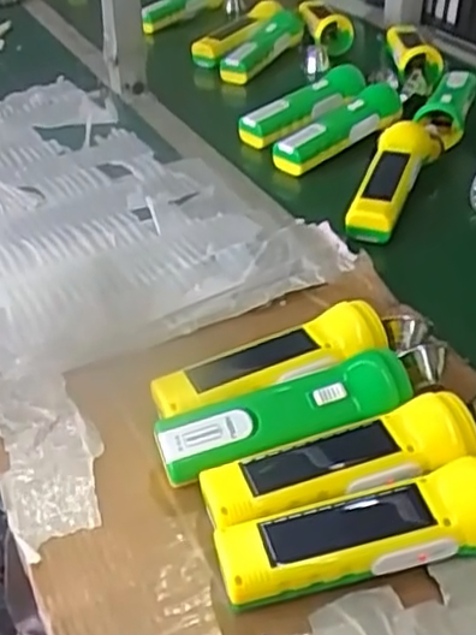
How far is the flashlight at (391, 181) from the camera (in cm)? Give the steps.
Endpoints: (422, 123), (354, 239)
Physical size ≈ 12.9 cm
Size in pixels = √((422 - 354)² + (239 - 123)²) = 134 px
Focal length ≈ 770 px
Depth = focal length · physical size / size in pixels = 770 · 12.9 / 134 = 74.1 cm
